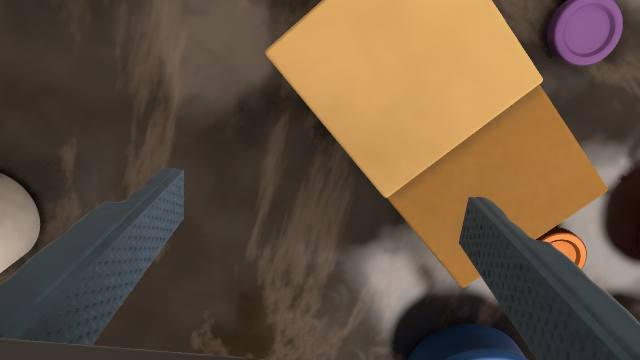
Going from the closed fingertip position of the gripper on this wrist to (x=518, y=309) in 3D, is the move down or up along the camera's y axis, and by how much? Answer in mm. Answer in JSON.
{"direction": "down", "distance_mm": 31}

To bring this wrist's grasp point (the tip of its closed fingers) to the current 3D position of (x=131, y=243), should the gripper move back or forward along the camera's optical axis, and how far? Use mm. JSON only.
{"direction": "back", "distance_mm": 64}

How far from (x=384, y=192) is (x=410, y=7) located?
9.4cm

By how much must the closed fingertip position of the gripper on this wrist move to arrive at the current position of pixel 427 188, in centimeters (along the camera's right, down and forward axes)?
(5.8, -0.8, 4.4)

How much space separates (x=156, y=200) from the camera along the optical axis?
167 mm

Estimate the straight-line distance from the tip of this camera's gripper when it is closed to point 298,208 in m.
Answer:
0.103

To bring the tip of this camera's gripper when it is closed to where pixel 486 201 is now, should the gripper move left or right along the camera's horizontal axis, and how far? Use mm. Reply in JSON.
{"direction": "right", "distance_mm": 71}

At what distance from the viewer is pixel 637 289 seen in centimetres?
33.1

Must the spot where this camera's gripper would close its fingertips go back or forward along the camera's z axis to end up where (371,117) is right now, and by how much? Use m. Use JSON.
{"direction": "forward", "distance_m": 0.022}

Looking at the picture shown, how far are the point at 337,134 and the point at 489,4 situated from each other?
9.5cm

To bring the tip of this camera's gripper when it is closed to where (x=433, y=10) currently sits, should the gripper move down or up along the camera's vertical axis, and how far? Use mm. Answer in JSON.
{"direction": "up", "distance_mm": 93}

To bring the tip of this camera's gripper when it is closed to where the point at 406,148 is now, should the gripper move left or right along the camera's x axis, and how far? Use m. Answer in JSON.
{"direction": "right", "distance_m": 0.043}

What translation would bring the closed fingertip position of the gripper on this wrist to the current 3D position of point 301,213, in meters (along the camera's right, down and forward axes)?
(-0.015, 0.010, 0.102)

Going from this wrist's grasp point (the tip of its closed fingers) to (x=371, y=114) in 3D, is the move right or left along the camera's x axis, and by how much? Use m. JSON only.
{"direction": "right", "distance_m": 0.024}

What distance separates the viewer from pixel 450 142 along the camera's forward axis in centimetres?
23.5

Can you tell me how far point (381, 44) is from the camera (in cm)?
21.9

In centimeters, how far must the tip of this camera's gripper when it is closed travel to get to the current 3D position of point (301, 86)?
6.3

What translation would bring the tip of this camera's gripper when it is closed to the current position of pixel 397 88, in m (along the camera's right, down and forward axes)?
(0.036, -0.058, 0.018)

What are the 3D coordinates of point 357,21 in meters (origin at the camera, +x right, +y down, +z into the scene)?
(0.018, -0.076, 0.216)

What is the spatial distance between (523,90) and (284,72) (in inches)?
4.73
